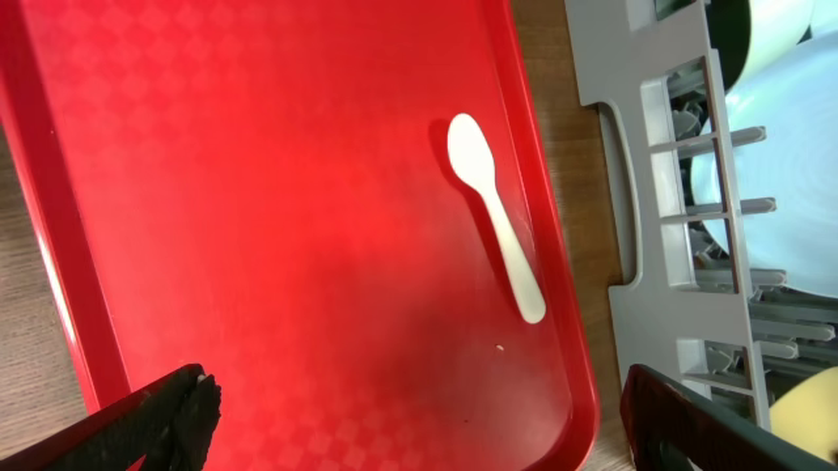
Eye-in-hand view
In the gripper's forward direction, the gap from the tips to the red serving tray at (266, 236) measures 152 millimeters.
The along-axis distance from the fingertips to the white spoon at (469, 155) works out to 219 millimeters.
The lateral offset of the white spoon from the gripper fingertips is 35 millimeters right.
The left/right gap between the gripper fingers and the red serving tray measures 89 millimeters left.
